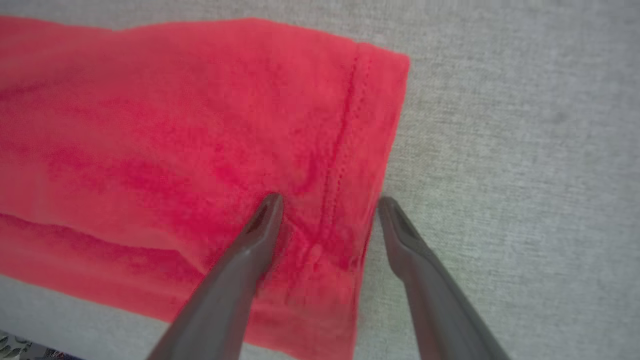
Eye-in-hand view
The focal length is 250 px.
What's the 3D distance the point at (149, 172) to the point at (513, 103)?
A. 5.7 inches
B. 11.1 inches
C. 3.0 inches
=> A. 5.7 inches
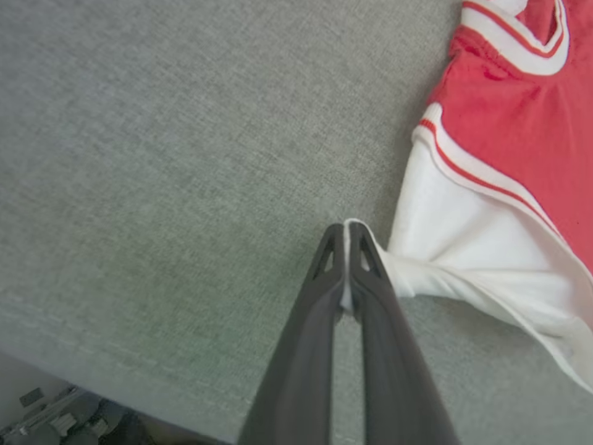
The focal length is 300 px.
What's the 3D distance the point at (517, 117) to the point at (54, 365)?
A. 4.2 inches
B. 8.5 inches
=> B. 8.5 inches
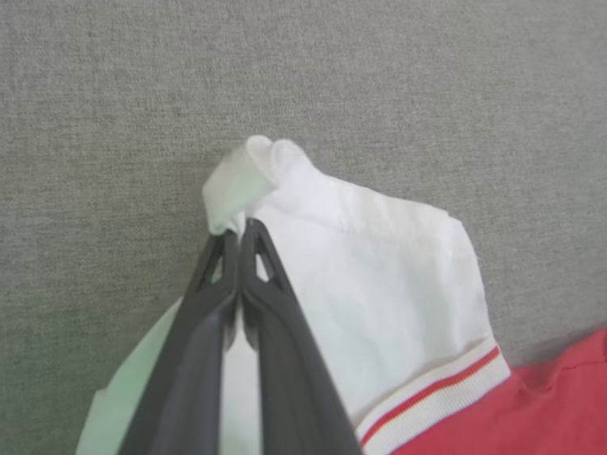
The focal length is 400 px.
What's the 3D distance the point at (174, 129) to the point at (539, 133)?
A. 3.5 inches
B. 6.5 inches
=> B. 6.5 inches
